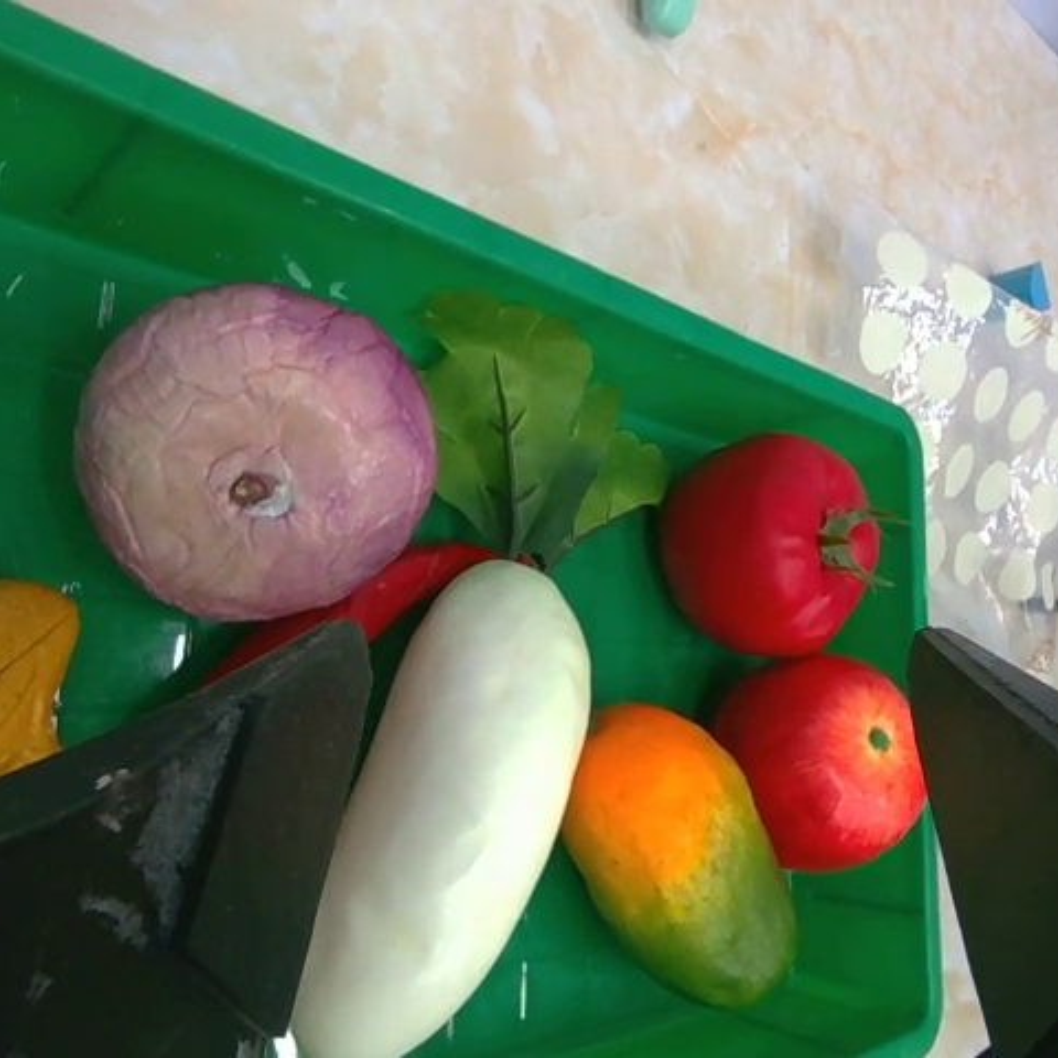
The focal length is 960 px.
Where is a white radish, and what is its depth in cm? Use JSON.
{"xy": [461, 783], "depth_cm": 22.5}
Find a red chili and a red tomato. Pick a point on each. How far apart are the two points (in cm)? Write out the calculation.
Red chili: pixel (424, 571), depth ≈ 25.8 cm
Red tomato: pixel (768, 519), depth ≈ 31.1 cm
Difference in the image plane ≈ 10.2 cm
Depth difference = 31.1 − 25.8 = 5.3 cm
Distance = √(difference in the image plane² + depth difference²) = √(10.2² + 5.3²) = 11.5 cm
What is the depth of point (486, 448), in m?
0.286
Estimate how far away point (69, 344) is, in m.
0.220
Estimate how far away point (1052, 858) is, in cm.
9.8
